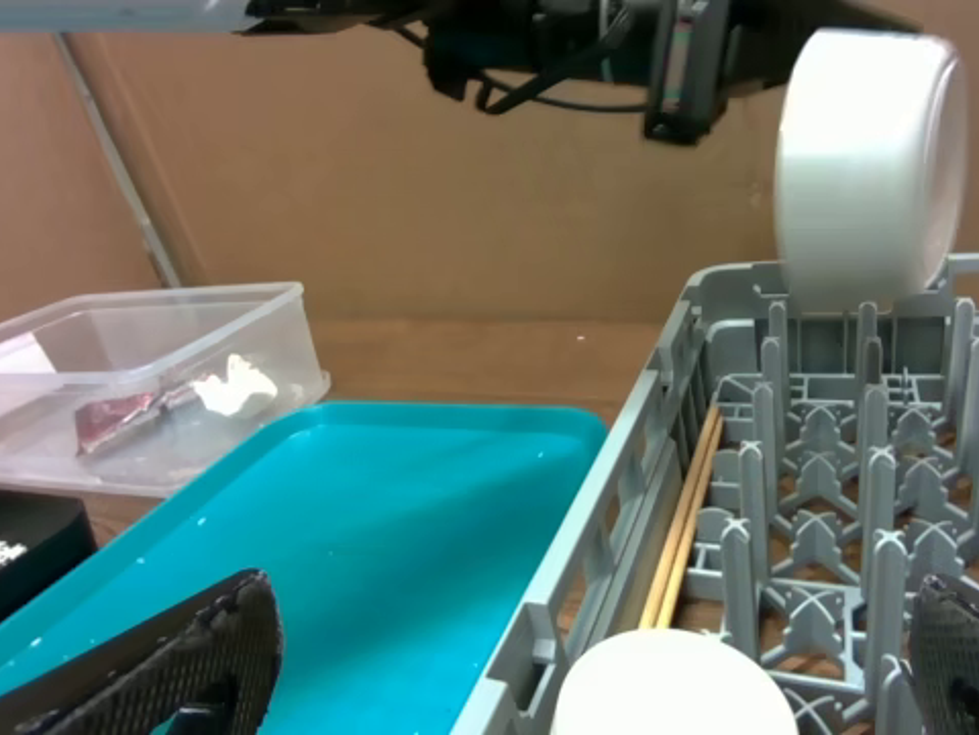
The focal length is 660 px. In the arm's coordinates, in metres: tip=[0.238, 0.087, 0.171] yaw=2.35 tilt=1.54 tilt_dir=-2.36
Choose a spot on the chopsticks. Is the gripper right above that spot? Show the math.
Chopsticks: pixel (684, 501)
Where the gripper would land: below the image
Gap right in the image ≈ 0.026 m
Gap up in the image ≈ 0.215 m
Image right, in the arm's axes = (cos(yaw), sin(yaw)) = (cos(2.35), sin(2.35)) = (-0.703, 0.711)
Image up, in the arm's axes = (-sin(yaw), cos(yaw)) = (-0.711, -0.703)
Move = gap right × image right + gap up × image up = 0.026 × (-0.703, 0.711) + 0.215 × (-0.711, -0.703) = (-0.171, -0.133) m
New position = tip + move = (0.238, 0.087) + (-0.171, -0.133) = (0.067, -0.046) m
Length of the move = √((-0.171)² + (-0.133)²) = 0.217 m
Lined up (within 0.02 m)? 0.217 ≥ 0.02, so no
